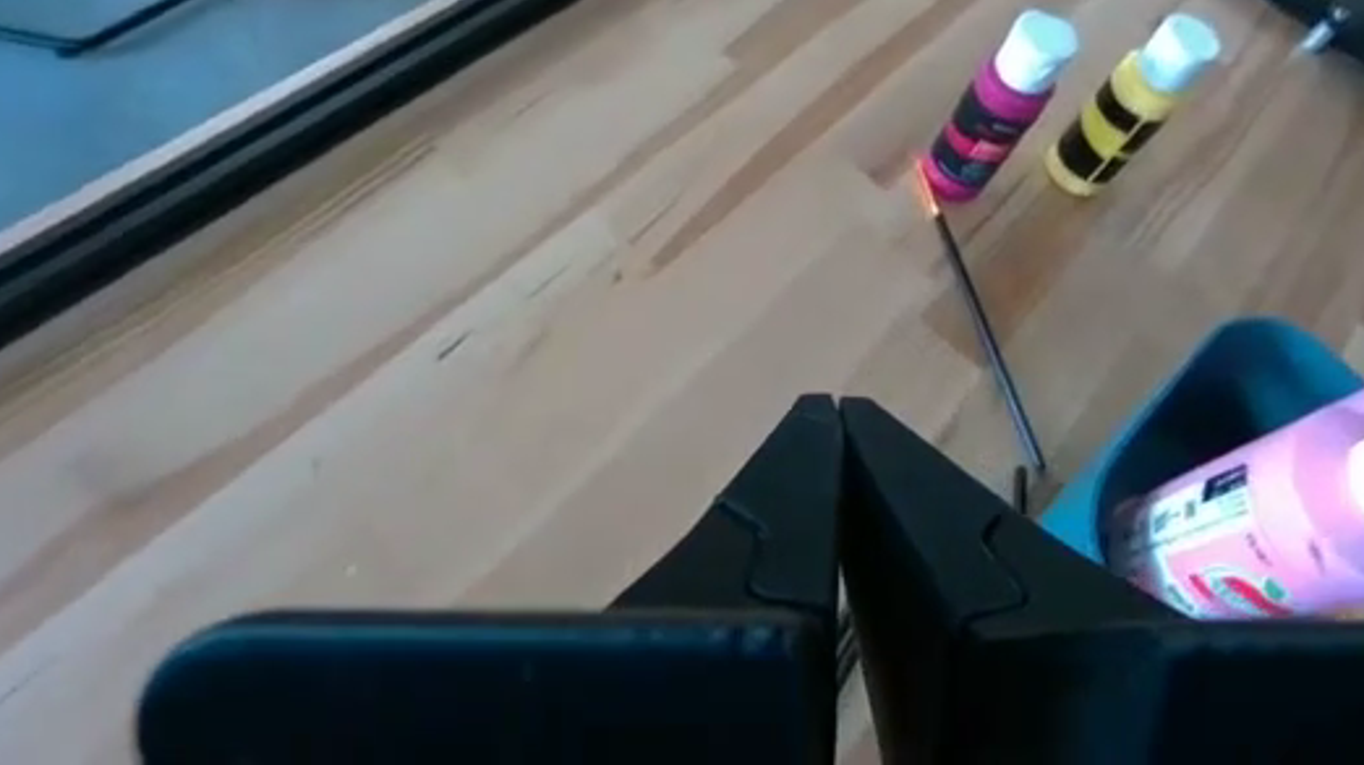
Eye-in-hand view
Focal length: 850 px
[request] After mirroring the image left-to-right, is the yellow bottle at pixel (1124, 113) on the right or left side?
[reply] left
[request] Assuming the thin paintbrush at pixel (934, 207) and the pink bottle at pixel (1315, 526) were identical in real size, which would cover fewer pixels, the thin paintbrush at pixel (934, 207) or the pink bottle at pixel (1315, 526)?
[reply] the thin paintbrush
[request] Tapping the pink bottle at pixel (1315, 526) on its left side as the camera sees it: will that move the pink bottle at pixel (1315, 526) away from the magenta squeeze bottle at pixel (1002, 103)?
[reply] yes
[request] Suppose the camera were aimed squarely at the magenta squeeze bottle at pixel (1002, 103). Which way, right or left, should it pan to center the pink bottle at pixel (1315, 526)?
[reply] right
